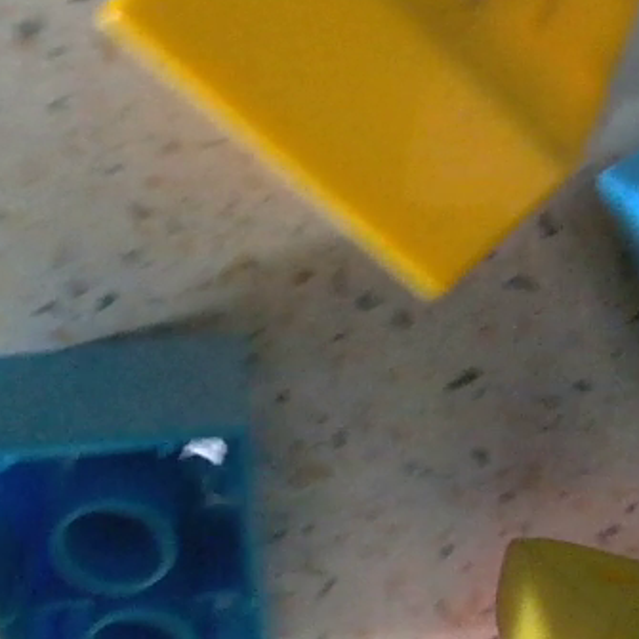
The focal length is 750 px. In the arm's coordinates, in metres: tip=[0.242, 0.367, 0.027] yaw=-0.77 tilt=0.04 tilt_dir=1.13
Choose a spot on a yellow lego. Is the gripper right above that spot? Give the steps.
Yellow lego: pixel (401, 10)
Where the gripper would land: (227, 576)
Error right in the image ~ 0.012 m
Error up in the image ~ 0.067 m
Image right, in the arm's axes = (cos(yaw), sin(yaw)) = (cos(-0.77), sin(-0.77)) = (0.718, -0.696)
Image up, in the arm's axes = (-sin(yaw), cos(yaw)) = (0.696, 0.718)
Move = error right * image right + error up * image up = 0.012 * (0.718, -0.696) + 0.067 * (0.696, 0.718) = (0.055, 0.040) m
Goal = tip + move = (0.242, 0.367) + (0.055, 0.040) = (0.297, 0.407) m
Distance to move = sqrt(0.055**2 + 0.040**2) = 0.068 m
Lined up (within 0.02 m)? 0.068 >= 0.02, so no
